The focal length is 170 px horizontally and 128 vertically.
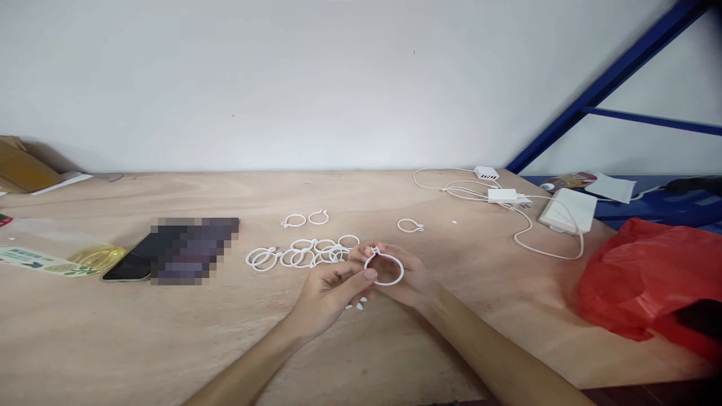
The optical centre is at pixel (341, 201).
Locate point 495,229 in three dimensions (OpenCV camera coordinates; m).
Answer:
(0.353, 0.086, 0.399)

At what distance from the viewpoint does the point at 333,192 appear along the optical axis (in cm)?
49.8

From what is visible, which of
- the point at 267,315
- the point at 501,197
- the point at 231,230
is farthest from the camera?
the point at 501,197

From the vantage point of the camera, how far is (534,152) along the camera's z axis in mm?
581

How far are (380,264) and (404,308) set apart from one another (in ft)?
0.330

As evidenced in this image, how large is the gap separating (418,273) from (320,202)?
0.313m

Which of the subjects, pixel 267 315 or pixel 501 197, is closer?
pixel 267 315

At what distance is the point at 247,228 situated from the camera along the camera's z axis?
1.282 feet

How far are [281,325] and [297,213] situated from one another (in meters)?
0.277

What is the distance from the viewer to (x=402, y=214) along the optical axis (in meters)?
0.428

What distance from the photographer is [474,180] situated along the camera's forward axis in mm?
566

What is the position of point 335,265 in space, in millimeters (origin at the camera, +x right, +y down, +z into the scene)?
(-7, 101, 209)

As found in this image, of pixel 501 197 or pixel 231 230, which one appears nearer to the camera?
pixel 231 230

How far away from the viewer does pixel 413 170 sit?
60.5 centimetres

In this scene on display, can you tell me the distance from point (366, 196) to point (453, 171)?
37.3 centimetres

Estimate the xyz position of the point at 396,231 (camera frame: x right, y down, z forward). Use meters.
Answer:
(0.121, 0.087, 0.386)

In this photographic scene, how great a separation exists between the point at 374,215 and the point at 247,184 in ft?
1.292

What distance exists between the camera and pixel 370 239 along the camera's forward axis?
1.208ft

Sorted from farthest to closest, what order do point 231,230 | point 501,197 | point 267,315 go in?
point 501,197 → point 231,230 → point 267,315

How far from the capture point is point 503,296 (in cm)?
28.3

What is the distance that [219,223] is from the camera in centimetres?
36.3

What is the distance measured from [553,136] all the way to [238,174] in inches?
39.78
